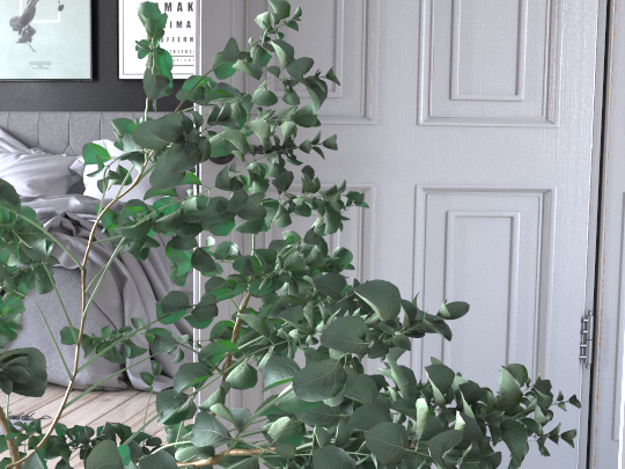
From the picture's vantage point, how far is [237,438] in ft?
2.28

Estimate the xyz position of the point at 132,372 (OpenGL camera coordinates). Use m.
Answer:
(-0.75, -0.58, -4.27)

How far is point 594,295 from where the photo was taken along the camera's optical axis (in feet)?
9.82

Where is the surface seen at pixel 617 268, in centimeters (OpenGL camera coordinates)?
(84, -9, -283)

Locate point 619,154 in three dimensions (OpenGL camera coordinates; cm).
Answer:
(83, 22, -281)

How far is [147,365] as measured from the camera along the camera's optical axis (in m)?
4.40

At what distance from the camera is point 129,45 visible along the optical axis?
7176 millimetres

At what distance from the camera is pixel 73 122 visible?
7.16 metres

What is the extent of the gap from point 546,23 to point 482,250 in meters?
0.63

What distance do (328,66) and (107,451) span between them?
7.12ft

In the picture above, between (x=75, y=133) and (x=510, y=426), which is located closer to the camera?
(x=510, y=426)

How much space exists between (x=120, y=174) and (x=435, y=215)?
180 centimetres

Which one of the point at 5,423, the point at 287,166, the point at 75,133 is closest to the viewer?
the point at 5,423

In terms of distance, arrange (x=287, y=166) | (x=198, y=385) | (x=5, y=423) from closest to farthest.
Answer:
1. (x=5, y=423)
2. (x=198, y=385)
3. (x=287, y=166)

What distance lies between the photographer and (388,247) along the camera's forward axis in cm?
276

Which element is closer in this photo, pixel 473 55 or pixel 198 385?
pixel 198 385

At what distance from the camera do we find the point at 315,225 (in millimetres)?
1194

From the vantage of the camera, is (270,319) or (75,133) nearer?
(270,319)

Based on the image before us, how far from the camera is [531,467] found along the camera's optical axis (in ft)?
9.30

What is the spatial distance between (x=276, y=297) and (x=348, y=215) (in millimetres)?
1592

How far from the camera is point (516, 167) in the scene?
2.77 metres

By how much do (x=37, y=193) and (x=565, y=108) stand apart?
4.54 meters

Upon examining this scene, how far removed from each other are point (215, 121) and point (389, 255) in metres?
2.00
